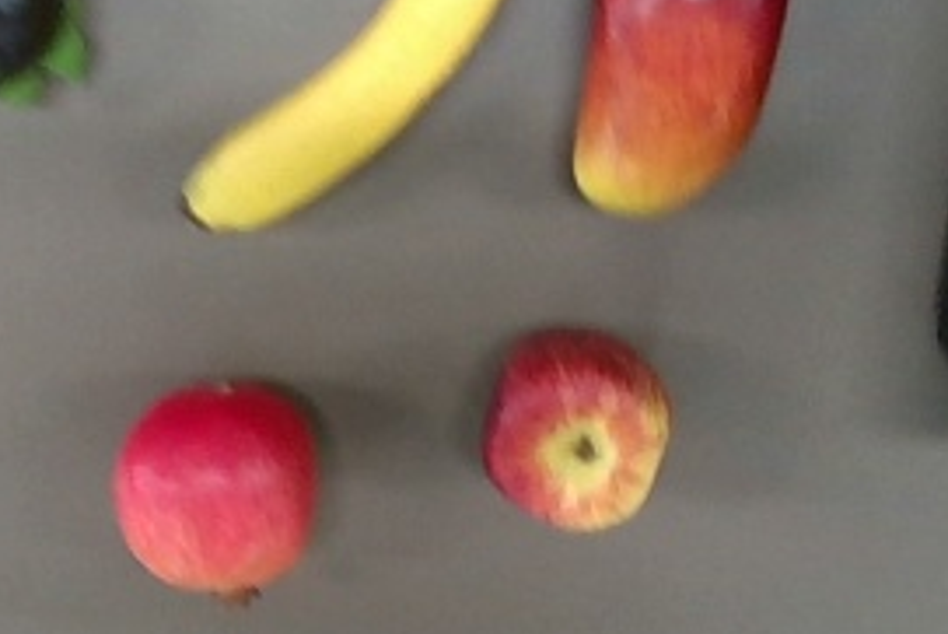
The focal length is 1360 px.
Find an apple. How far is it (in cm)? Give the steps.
Position in the image: (578, 425)
Opposite edges: (554, 528), (602, 335)
Span in pixels = √((602 − 554)² + (528 − 335)²) = 199 px
Actual span ≈ 7.1 cm
Distance from the camera = focal length × actual span / span in pixels = 1360 × 7.1 / 199 = 48.5 cm
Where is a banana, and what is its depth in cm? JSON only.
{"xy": [386, 22], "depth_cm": 45.9}
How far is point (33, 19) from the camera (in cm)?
45.3
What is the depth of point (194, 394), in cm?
51.2
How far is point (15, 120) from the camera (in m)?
0.513
